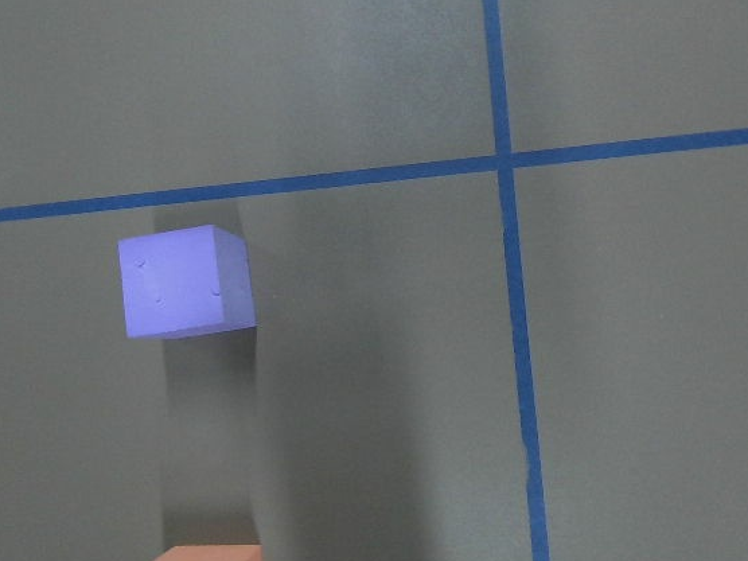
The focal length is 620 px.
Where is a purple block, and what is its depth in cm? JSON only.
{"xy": [187, 287], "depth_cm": 36.7}
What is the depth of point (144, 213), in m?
0.441
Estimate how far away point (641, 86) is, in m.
0.400
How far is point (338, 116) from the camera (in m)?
0.427
